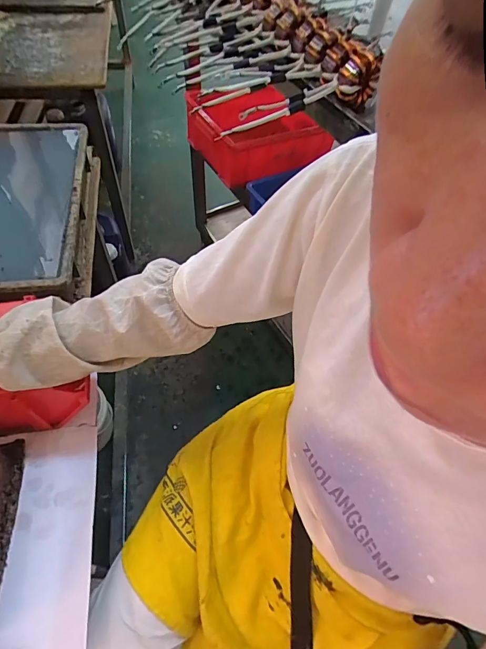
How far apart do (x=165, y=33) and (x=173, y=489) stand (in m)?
0.94

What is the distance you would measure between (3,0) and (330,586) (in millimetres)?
1810

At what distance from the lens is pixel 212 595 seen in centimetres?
43.2

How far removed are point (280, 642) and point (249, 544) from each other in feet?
0.33

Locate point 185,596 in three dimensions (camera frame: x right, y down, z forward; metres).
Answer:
(-0.067, 0.318, 0.457)

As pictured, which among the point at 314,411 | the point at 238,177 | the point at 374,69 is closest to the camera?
the point at 314,411

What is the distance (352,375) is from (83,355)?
0.30 m

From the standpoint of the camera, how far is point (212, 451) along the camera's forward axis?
50.4cm

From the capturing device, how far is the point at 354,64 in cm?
69.5

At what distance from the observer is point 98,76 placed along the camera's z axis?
112.3 centimetres

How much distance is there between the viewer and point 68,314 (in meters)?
0.43

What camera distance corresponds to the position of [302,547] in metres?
0.41

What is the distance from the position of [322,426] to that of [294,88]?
67.4cm

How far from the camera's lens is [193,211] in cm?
165.4

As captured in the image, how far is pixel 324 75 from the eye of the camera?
731 mm

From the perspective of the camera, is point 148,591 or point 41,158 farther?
point 41,158

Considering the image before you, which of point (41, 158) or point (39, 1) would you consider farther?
point (39, 1)

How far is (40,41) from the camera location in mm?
1207

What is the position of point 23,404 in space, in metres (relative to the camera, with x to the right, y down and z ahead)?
(-0.263, 0.096, 0.467)

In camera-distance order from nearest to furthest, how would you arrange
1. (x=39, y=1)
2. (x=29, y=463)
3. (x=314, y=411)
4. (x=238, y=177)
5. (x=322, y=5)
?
1. (x=314, y=411)
2. (x=29, y=463)
3. (x=322, y=5)
4. (x=238, y=177)
5. (x=39, y=1)

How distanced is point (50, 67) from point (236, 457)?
1.23m

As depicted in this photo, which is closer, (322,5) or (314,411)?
(314,411)

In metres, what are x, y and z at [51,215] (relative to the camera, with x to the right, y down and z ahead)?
(-0.711, -0.404, 1.448)
